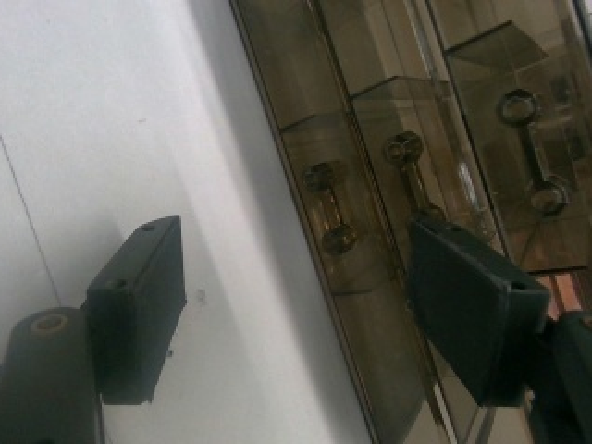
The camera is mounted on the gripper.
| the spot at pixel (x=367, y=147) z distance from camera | 0.143 meters |
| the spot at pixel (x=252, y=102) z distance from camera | 0.160 meters |
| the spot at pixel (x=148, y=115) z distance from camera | 0.121 meters |
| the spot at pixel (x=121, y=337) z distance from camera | 0.064 meters |
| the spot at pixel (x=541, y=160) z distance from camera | 0.116 meters |
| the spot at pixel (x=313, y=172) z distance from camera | 0.158 meters |
